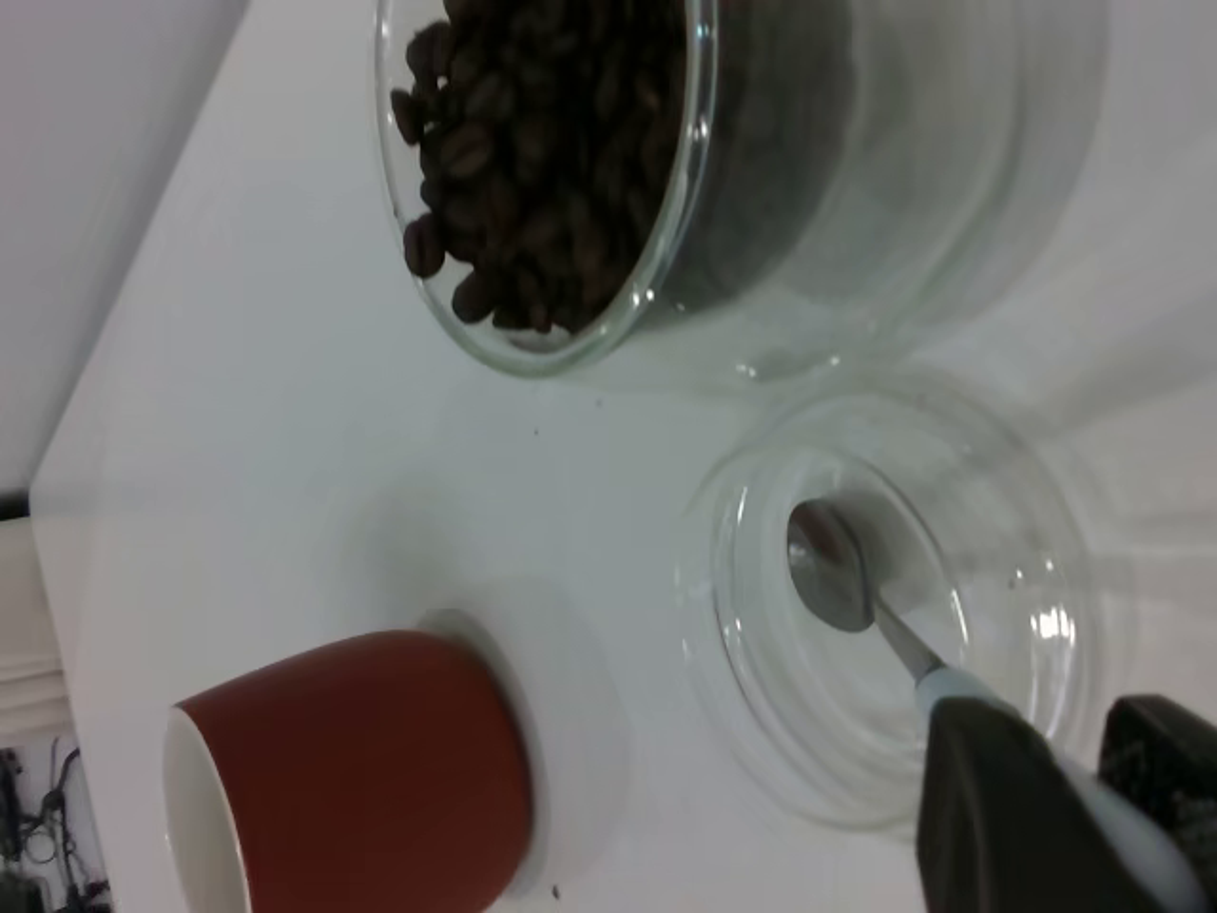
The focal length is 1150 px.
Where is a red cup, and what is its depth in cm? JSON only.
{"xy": [352, 775], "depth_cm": 31.1}
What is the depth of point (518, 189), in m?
0.185
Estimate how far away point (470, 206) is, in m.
0.190
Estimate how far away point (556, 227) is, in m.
0.181
